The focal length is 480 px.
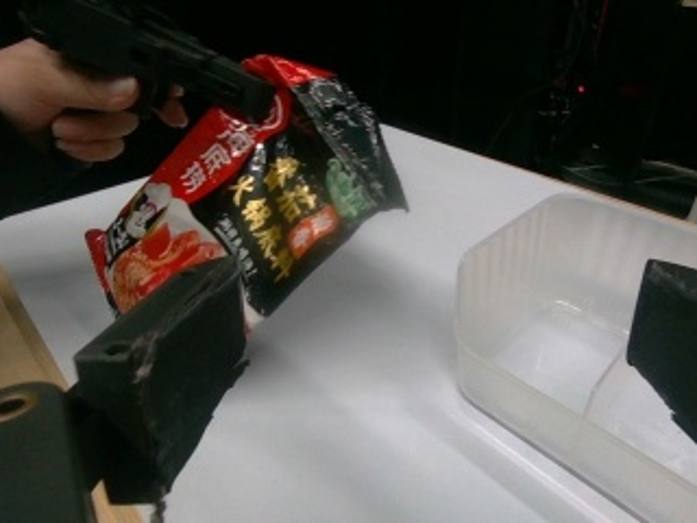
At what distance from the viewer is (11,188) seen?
31.1 centimetres

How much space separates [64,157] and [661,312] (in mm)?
343

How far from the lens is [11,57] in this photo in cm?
28.0

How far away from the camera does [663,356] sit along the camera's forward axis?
0.264 feet

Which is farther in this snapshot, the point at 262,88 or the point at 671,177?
the point at 671,177

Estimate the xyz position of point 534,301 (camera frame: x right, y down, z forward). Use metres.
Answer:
(0.138, 0.030, 0.340)

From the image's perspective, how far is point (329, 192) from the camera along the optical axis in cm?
25.9

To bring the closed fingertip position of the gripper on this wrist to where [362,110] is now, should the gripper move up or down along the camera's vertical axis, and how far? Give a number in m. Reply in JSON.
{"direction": "up", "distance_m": 0.093}

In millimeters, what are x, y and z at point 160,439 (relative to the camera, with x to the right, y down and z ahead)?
(-26, 25, 68)

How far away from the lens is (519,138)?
1702 mm

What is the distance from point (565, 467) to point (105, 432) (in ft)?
0.83

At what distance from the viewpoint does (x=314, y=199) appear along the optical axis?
26.4 centimetres

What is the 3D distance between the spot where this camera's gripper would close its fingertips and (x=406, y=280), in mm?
289

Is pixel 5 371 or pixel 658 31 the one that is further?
pixel 658 31

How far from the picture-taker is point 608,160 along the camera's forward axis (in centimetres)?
205.6

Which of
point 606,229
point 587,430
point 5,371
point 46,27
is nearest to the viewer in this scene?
point 587,430

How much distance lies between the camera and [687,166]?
1.90 m

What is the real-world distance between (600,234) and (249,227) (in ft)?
0.77

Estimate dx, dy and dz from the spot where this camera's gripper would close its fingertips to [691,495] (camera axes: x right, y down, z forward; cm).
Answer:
(12.4, 9.1, 7.3)

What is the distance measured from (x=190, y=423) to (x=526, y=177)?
544 mm

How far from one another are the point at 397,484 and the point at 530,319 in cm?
16.4

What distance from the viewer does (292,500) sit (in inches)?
9.78

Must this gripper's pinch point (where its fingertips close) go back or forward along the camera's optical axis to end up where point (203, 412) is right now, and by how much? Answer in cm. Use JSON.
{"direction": "back", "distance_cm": 3.2}

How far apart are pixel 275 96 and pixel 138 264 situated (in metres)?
0.14

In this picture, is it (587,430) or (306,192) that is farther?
(306,192)

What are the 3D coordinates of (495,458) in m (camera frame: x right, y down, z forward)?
(0.082, 0.110, 0.258)

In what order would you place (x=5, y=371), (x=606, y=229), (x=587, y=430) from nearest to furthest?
(x=587, y=430) < (x=606, y=229) < (x=5, y=371)
